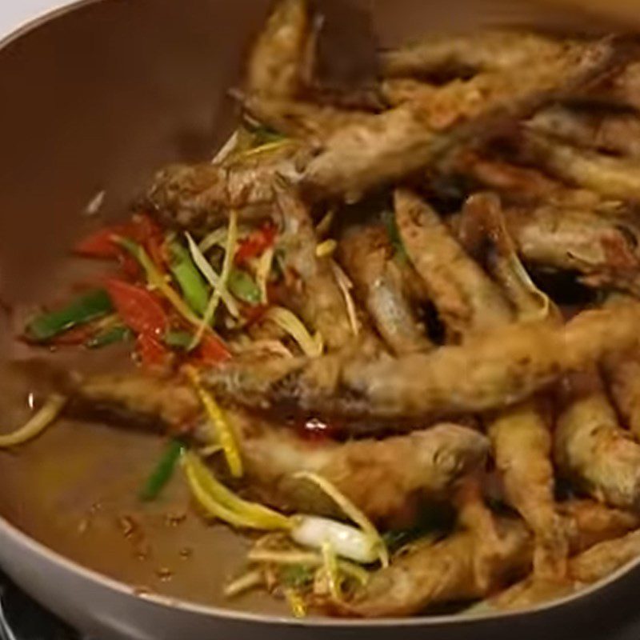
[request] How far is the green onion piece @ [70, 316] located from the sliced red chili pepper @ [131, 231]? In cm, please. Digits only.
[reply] 5.0
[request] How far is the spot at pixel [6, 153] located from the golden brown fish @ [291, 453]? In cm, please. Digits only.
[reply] 16.7
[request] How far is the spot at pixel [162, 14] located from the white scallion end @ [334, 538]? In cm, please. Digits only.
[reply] 22.5
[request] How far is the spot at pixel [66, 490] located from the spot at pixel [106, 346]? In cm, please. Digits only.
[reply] 6.5
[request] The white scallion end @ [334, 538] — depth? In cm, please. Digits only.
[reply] 79.2
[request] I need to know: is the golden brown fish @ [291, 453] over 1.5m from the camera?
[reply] no
